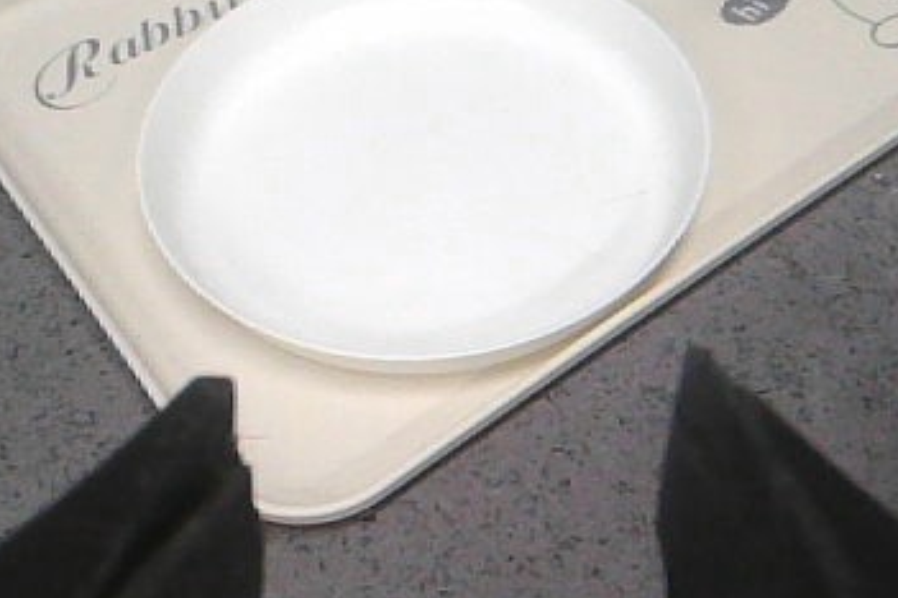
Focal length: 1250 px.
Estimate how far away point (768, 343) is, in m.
0.36
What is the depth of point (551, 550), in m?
0.32
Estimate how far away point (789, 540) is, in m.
0.09
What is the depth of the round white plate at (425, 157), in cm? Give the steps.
Real span ≈ 18.0 cm
Edge pixels: (139, 161), (707, 161)
Span in the image = 707 - 139 = 568 px
Distance = focal length · real span / span in the image = 1250 · 18.0 / 568 = 39.6 cm
